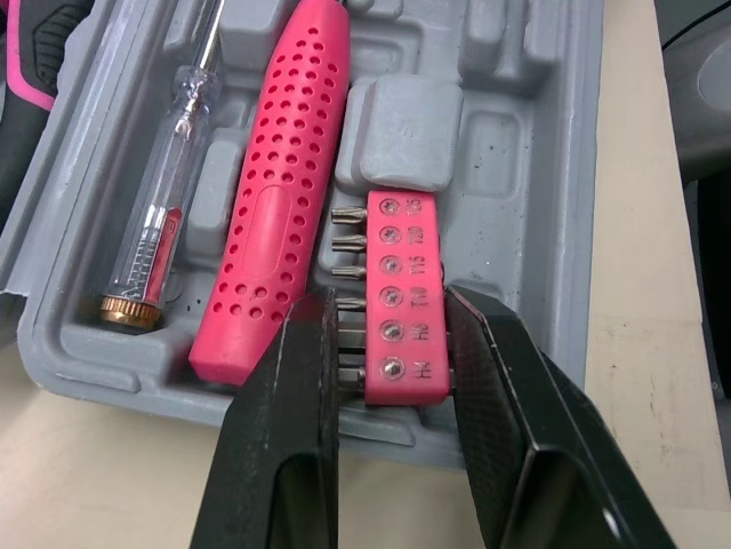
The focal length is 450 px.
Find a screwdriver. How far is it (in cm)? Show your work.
Position in the image: (288, 162)
Endpoints: (240, 182), (322, 204)
Size in the image = √((322 − 240)² + (204 − 182)²) = 85 px
Real size ≈ 2.1 cm
Depth = focal length × real size / size in the image = 450 × 2.1 / 85 = 11.1 cm
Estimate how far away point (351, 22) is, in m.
0.13
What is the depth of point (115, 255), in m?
0.11
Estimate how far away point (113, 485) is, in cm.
11.7
